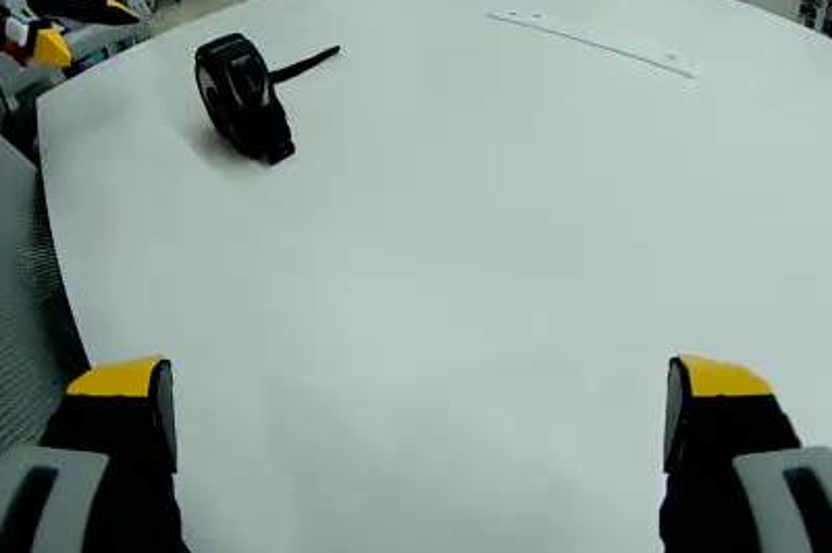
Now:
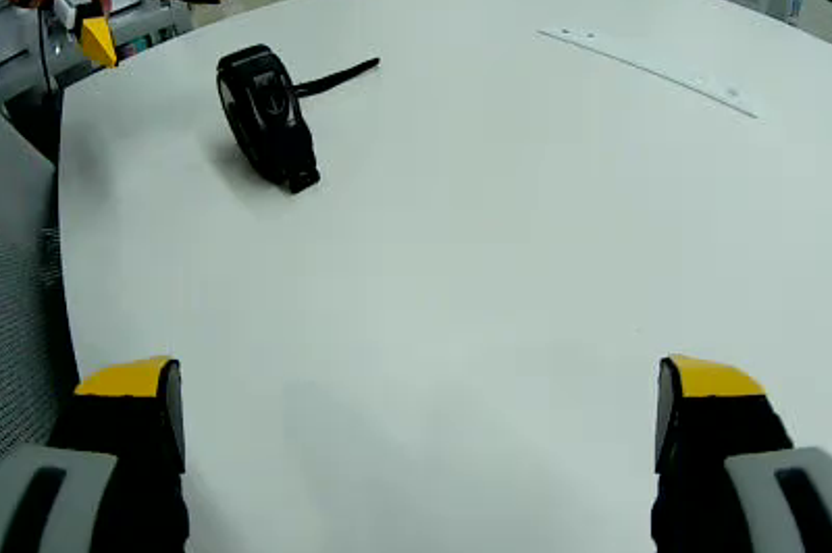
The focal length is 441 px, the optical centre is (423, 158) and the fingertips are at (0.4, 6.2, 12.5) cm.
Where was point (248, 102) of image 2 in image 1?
[227, 84]
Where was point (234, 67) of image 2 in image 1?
[211, 54]
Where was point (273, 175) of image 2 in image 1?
[251, 150]
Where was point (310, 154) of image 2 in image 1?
[286, 128]
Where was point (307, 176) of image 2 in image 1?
[284, 148]
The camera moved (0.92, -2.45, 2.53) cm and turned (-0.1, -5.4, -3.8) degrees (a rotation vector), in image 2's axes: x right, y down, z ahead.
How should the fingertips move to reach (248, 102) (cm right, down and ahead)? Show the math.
In image 1: (227, 84)
Lens distortion: too large to triangulate
Estimated depth ≈ 27.9 cm
Right of the camera ≈ -11.8 cm
Down from the camera ≈ -3.7 cm
Offset = (right, down, depth) - fingertips = (-11.8, -3.7, 27.9) - (0.4, 6.2, 12.5) = (-12.2, -9.9, 15.4) cm
Between the fingers? no
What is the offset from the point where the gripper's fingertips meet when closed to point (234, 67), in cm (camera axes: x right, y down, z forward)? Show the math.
In image 1: (211, 54)
Lens distortion: too large to triangulate
Estimated depth ≈ 28.1 cm
Right of the camera ≈ -13.1 cm
Down from the camera ≈ -6.3 cm
Offset = (right, down, depth) - fingertips = (-13.1, -6.3, 28.1) - (0.4, 6.2, 12.5) = (-13.5, -12.5, 15.6) cm
Between the fingers? no
